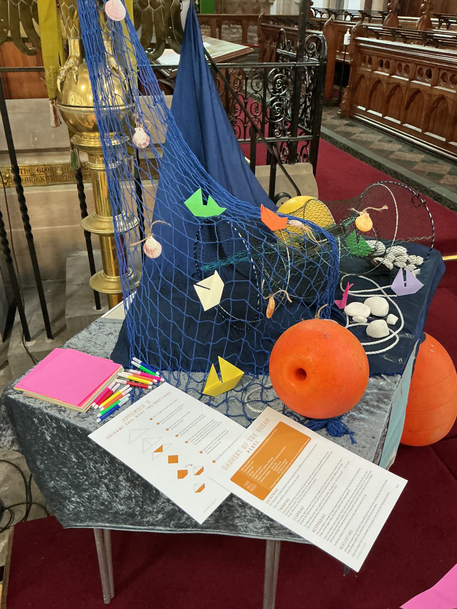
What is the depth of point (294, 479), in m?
0.911
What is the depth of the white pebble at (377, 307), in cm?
135.4
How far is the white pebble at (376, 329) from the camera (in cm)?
126.5
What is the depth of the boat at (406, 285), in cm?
145.2
